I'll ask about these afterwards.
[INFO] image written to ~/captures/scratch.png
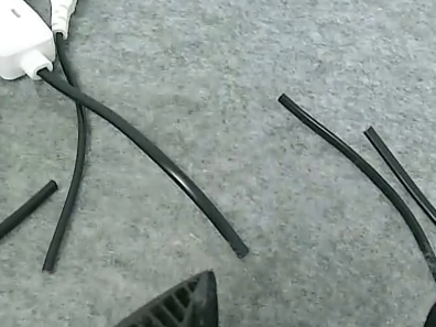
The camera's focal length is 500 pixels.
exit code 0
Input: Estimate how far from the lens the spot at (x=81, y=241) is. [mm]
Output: 192
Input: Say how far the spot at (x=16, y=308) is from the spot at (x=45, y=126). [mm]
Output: 79
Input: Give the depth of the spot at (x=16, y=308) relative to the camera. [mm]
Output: 175
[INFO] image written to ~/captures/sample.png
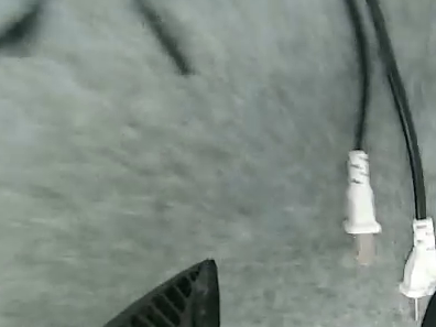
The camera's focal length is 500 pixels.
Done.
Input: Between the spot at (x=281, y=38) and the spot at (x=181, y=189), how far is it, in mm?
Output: 81
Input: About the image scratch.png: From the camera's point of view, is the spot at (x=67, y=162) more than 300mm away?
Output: No
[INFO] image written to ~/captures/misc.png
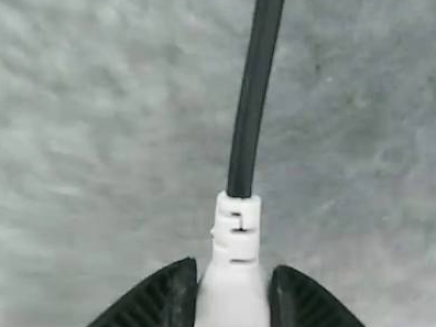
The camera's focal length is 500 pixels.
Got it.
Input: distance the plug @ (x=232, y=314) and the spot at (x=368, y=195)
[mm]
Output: 48
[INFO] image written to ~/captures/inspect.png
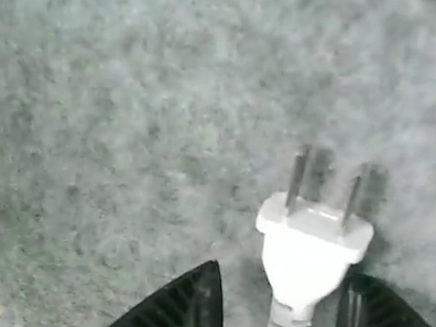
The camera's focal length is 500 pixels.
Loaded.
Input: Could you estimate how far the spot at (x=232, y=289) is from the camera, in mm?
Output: 146
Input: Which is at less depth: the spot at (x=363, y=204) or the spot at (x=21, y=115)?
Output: spot at (x=363, y=204)
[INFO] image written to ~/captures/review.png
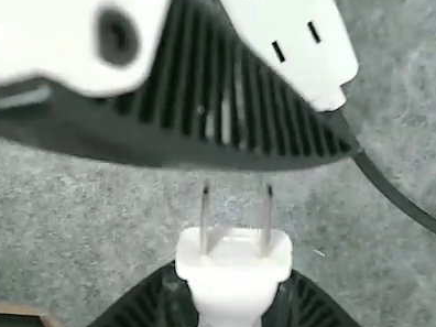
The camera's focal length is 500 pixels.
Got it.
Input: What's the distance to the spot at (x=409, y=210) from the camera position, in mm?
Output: 199
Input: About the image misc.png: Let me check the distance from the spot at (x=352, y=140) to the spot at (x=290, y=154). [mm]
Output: 16
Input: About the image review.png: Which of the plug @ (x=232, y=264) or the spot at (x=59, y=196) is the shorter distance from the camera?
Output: plug @ (x=232, y=264)
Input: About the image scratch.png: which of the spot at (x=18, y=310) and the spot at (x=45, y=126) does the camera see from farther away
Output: spot at (x=45, y=126)
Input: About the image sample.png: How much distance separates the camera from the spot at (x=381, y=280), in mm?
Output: 249
